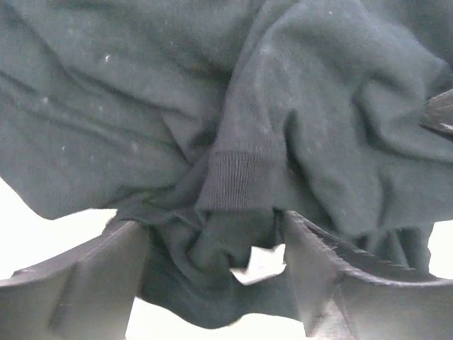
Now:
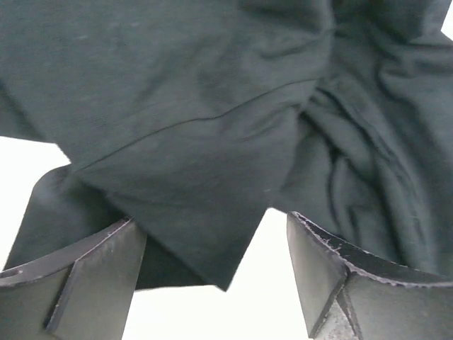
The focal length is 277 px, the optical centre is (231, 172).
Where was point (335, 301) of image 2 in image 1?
on the gripper
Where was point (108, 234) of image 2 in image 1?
on the gripper
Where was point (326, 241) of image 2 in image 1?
on the gripper
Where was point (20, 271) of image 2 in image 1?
on the gripper
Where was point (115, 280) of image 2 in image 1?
on the gripper
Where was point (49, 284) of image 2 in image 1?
on the gripper
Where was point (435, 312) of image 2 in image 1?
on the gripper
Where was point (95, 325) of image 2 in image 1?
on the gripper
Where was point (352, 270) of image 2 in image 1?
on the gripper
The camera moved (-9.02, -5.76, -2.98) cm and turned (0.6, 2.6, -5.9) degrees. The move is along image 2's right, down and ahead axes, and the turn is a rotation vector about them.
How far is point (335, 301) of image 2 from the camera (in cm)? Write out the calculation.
Match in image 1: it moves with the camera, so can't triangulate
Estimated depth ≈ 8.2 cm
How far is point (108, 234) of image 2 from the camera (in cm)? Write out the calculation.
Match in image 1: it moves with the camera, so can't triangulate
Estimated depth ≈ 10.7 cm
